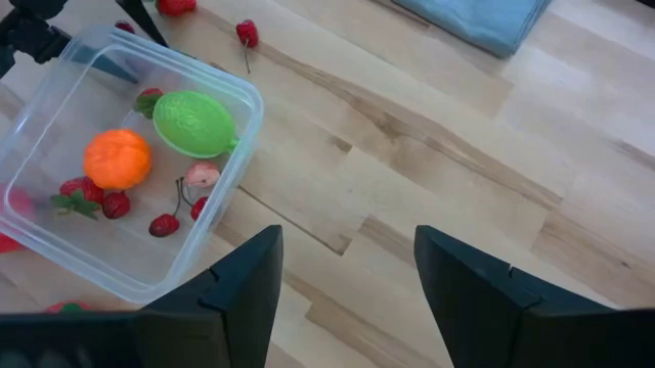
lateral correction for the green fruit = 4.4 inches to the left
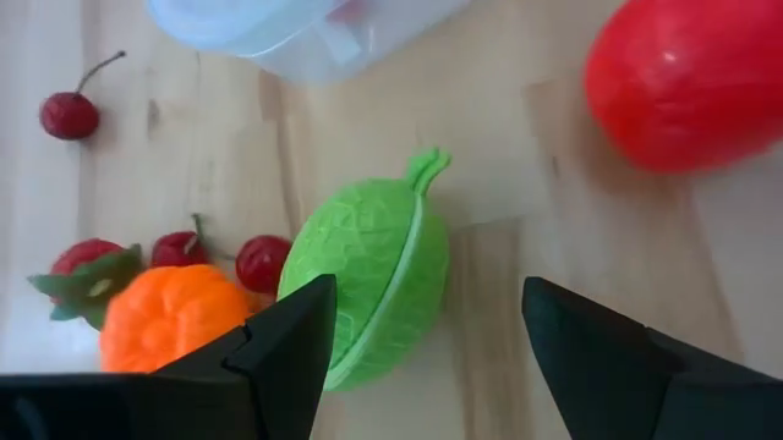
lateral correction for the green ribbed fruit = 0.6 inches to the left
